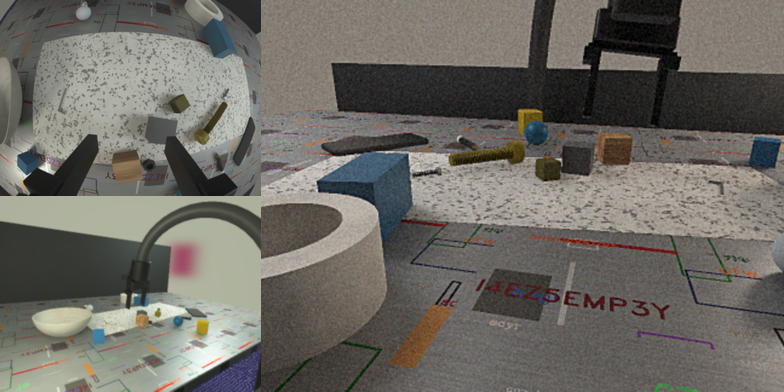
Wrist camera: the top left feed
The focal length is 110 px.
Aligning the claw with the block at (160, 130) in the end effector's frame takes 0.037 m right and 0.001 m up.
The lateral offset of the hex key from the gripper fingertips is 0.121 m left.
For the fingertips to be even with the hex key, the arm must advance 0.059 m.
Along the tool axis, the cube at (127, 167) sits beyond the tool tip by 0.016 m.
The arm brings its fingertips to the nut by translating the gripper 0.032 m right, 0.078 m down and 0.046 m forward.
